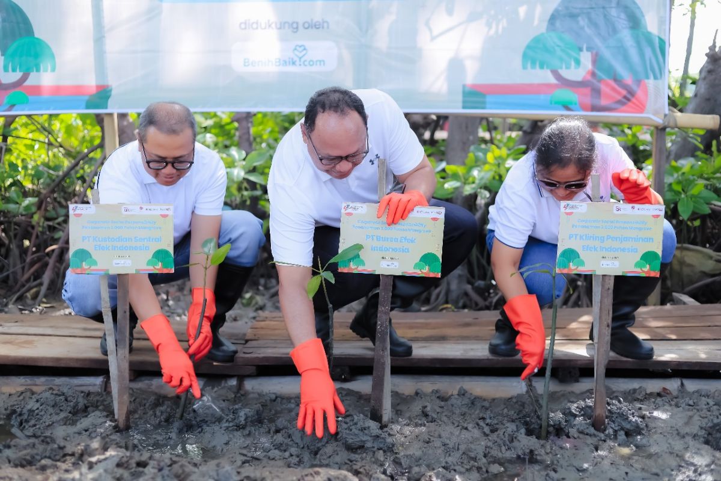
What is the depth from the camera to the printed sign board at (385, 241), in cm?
215.6
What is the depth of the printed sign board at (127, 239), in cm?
218.4
